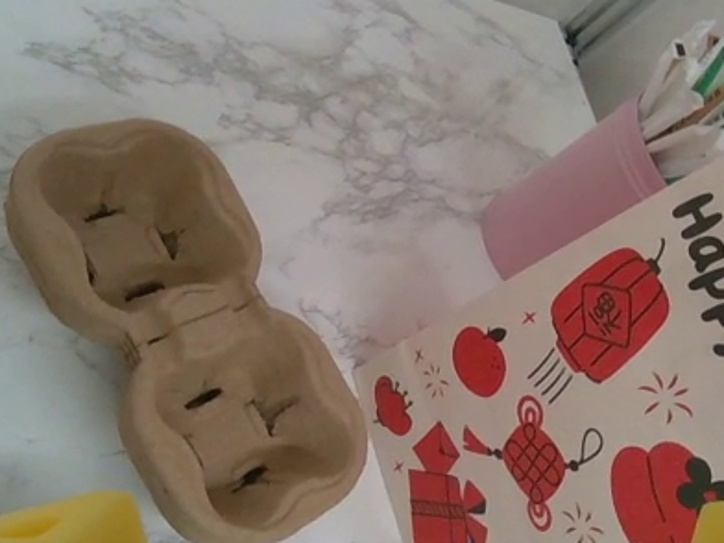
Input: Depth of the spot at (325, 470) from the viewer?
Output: 35.5 cm
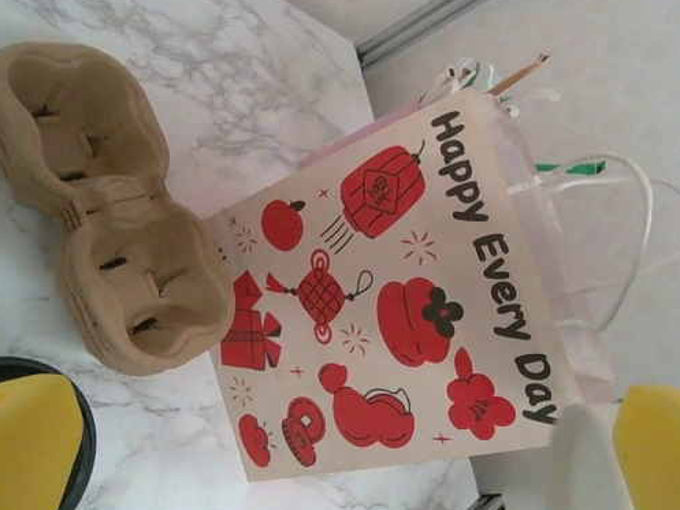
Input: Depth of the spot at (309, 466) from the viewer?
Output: 39.3 cm
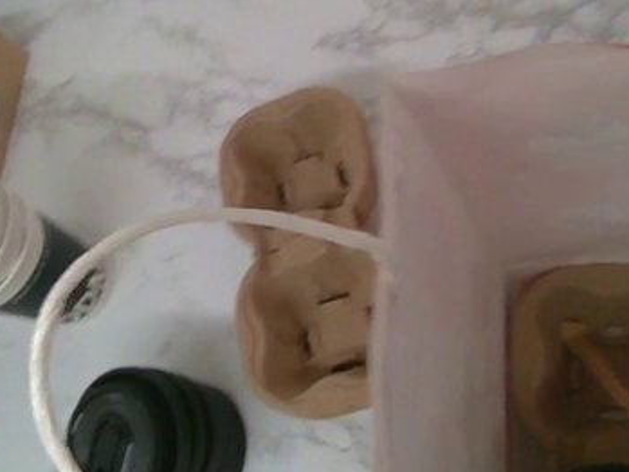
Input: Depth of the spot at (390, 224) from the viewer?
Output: 20.9 cm
